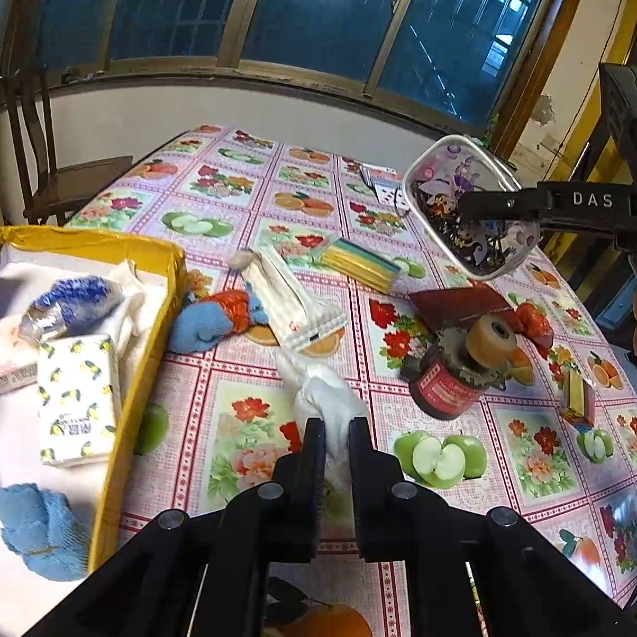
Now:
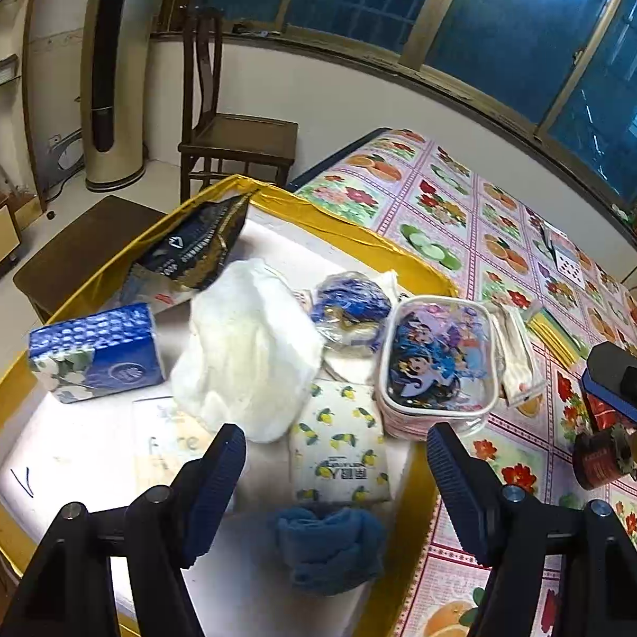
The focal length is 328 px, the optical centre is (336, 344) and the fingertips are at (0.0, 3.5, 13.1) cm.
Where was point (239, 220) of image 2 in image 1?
out of view
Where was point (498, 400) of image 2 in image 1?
[261, 349]
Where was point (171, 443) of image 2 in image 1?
out of view
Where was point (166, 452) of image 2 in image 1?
out of view
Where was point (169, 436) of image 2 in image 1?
out of view
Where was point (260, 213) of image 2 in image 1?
[23, 253]
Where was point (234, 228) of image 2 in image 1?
out of view
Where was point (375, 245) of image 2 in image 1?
[102, 242]
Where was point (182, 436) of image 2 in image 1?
out of view
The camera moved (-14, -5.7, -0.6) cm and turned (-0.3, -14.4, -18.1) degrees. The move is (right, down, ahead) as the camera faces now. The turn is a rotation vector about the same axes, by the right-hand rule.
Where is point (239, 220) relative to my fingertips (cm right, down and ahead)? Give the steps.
In image 1: out of view, so can't triangulate
Depth ~ 20.5 cm
Right of the camera ~ -6.6 cm
Down from the camera ~ -8.5 cm
Offset = (right, down, depth) - fingertips = (-6.6, -8.5, 20.5) - (0.0, 3.5, 13.1) = (-6.6, -12.0, 7.4) cm
If I closed now, would that point be between the fingertips? no
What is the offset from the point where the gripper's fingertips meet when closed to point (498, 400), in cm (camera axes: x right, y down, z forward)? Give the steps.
In image 1: (261, 349)
Lens distortion: too large to triangulate
Depth ~ 28.2 cm
Right of the camera ~ 15.4 cm
Down from the camera ~ 5.3 cm
Offset = (right, down, depth) - fingertips = (15.4, 5.3, 28.2) - (0.0, 3.5, 13.1) = (15.4, 1.8, 15.1) cm
If I closed now, would that point be between the fingertips? no
